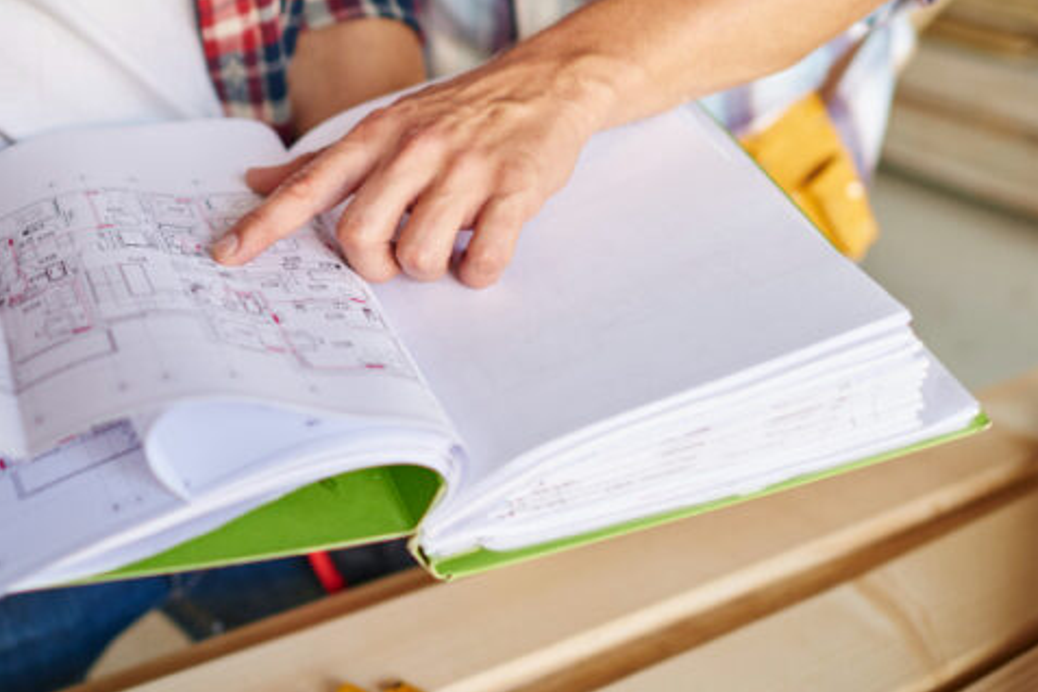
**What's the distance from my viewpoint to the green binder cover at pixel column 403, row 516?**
Roughly 0.826 meters.

